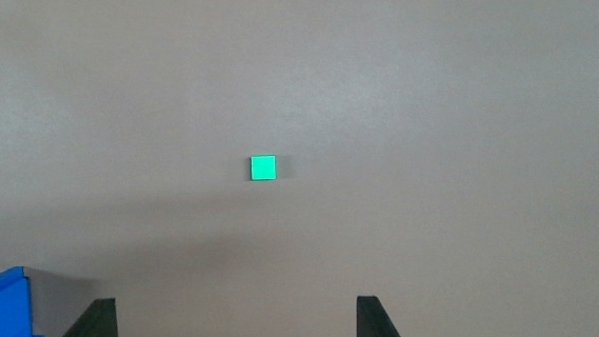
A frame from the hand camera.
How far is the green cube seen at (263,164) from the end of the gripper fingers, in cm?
45.0 cm
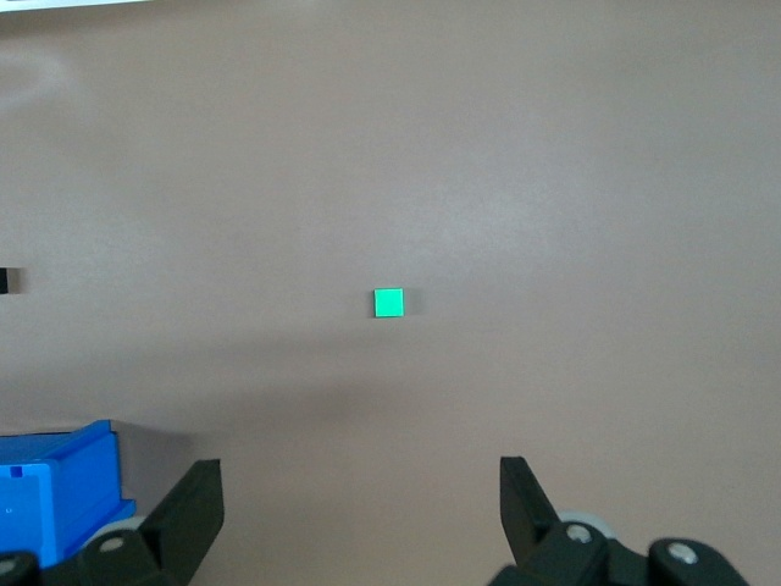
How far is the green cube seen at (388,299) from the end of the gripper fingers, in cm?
44.4 cm
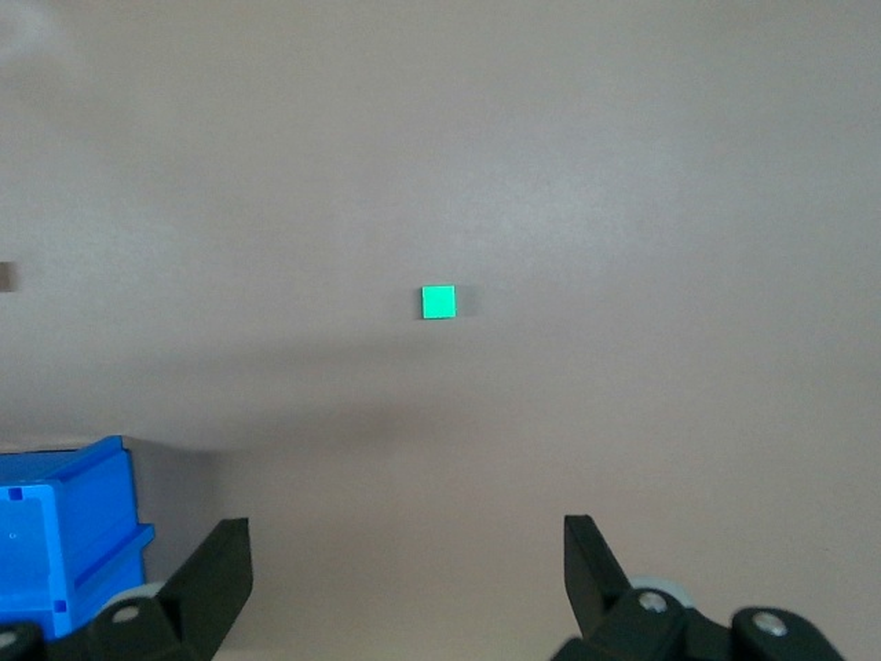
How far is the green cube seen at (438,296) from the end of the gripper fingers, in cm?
43.6 cm
